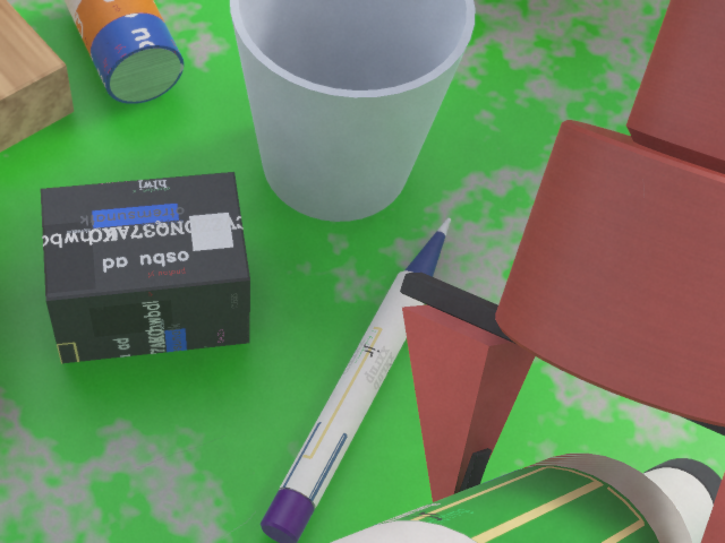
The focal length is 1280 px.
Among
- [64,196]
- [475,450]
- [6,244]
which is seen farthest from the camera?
[6,244]

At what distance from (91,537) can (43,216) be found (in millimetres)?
110

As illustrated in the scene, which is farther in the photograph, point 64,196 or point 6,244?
point 6,244

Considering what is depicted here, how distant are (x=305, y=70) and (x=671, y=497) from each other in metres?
0.227

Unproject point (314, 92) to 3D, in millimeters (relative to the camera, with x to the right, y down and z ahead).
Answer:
(-16, -59, 419)

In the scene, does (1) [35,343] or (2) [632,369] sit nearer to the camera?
(2) [632,369]

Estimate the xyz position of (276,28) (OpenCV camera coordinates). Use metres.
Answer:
(-0.032, -0.092, 0.483)

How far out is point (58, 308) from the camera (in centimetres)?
42.6

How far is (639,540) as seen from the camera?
0.306 m

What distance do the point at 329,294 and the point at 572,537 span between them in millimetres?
216

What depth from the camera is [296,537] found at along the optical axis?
421 mm

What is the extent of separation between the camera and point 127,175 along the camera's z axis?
50.5cm

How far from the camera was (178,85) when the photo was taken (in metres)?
0.531

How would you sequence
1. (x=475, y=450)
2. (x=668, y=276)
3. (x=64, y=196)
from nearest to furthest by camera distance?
1. (x=668, y=276)
2. (x=475, y=450)
3. (x=64, y=196)

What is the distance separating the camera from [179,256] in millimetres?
433

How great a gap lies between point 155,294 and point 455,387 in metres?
0.140

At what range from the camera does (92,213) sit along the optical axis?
1.442 feet

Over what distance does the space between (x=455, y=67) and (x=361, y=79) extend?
0.085 metres

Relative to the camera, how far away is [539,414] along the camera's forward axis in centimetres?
46.4

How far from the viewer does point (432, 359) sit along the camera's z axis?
32.9 centimetres

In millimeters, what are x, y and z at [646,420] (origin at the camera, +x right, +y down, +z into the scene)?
(103, 54, 466)

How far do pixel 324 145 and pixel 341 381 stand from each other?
83mm
